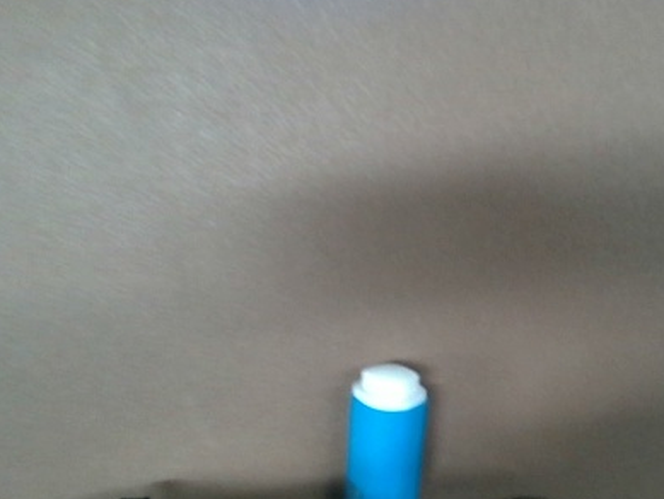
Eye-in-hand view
Q: What's the camera depth reading for the point at (437,318) in centimetres? Answer in a sentence.
A: In camera coordinates, the point at (437,318) has a depth of 14.4 cm.
Q: From the point at (154,0), how far is the point at (316,334) in centimetres? Answer in a sentence.
A: The point at (154,0) and the point at (316,334) sit about 7.9 cm from each other.
Q: Checking: how far is the point at (605,135) from my camera right now in centimetres? Answer in a sentence.
A: As far as I can tell, the point at (605,135) is 13.4 cm from the camera.
